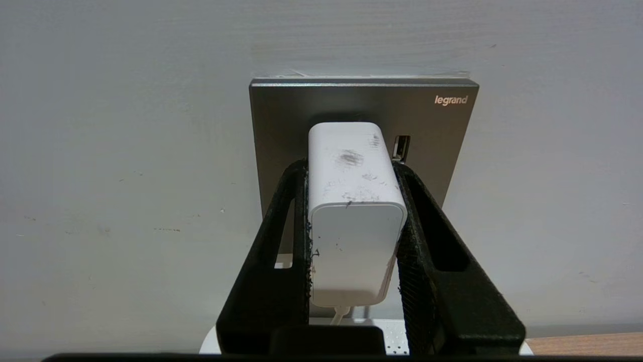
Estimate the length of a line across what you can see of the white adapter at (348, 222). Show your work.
Actual span ≈ 2.9 cm
Edge pixels: (310, 222), (405, 222)
Span in the image = 405 − 310 = 95 px
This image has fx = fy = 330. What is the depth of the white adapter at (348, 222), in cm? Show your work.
Depth = focal length × actual span ÷ span in the image = 330 × 2.9 ÷ 95 = 10.1 cm
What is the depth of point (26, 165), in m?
0.136
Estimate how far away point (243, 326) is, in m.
0.069
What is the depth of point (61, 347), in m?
0.207
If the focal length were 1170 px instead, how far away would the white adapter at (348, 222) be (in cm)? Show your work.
Depth = focal length × actual span ÷ span in the image = 1170 × 2.9 ÷ 95 = 35.7 cm
